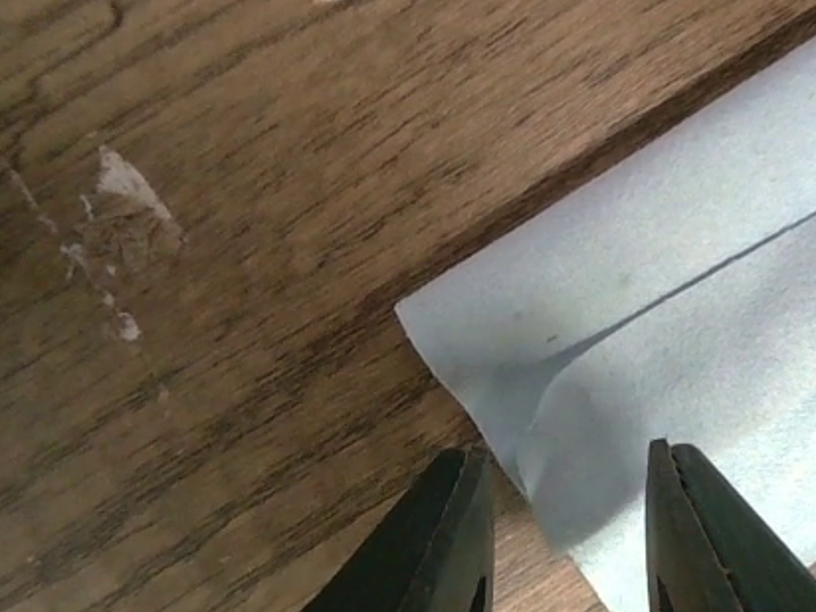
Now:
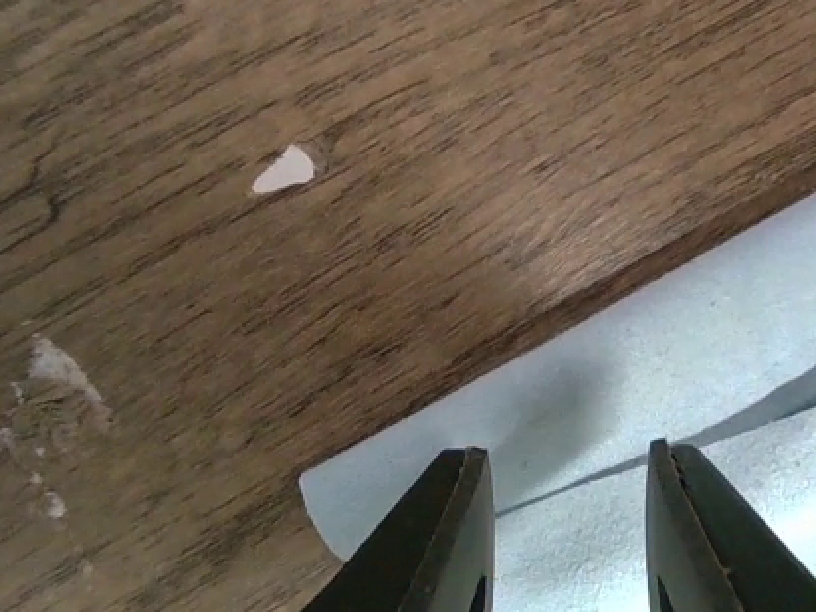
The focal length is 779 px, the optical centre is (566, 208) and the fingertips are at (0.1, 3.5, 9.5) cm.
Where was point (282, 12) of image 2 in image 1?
out of view
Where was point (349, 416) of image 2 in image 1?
[424, 241]
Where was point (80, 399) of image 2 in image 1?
[149, 216]
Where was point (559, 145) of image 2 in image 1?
out of view
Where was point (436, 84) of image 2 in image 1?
out of view
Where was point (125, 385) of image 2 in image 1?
[194, 203]
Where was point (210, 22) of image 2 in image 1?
out of view
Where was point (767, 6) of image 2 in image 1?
out of view
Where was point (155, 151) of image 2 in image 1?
out of view
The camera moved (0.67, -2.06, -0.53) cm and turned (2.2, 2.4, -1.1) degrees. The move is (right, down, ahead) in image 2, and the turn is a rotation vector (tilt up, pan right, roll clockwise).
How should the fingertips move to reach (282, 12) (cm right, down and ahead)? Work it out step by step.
In image 1: out of view, so can't triangulate
Depth ≈ 9.8 cm
Right of the camera = (x - centre x) * depth / focal length = (282 - 566) * 9.8 / 779 = -3.6 cm
Down from the camera = (y - centre y) * depth / focal length = (12 - 208) * 9.8 / 779 = -2.5 cm
Offset = (right, down, depth) - fingertips = (-3.6, -2.5, 9.8) - (0.1, 3.5, 9.5) = (-3.7, -6.0, 0.3) cm
Would closing now pinch that exact spot? no
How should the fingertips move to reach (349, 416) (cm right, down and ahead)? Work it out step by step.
In image 1: (424, 241)
Lens distortion: small
With the camera's turn undone = (424, 241) rotated by (-2.2, -2.4, 1.1) degrees = (389, 268)
Parallax in y = 268 - 416 = -148 px
Pixels from centre = 268 - 208 = 60 px
Depth = (focal length * move down - pixels from centre * move ahead) / parallax = (779 * (-2.06) - 60 * (-0.53)) / (-148) = (-1604.74 - (-31.8)) / (-148) = -1572.94 / (-148) = 10.6 cm
Right of the camera = (x - centre x) * depth / focal length = (349 - 566) * 10.6 / 779 = -3.0 cm
Down from the camera = (y - centre y) * depth / focal length = (416 - 208) * 10.6 / 779 = 2.8 cm
Offset = (right, down, depth) - fingertips = (-3.0, 2.8, 10.6) - (0.1, 3.5, 9.5) = (-3.1, -0.7, 1.1) cm
Would closing now pinch that exact spot? maybe
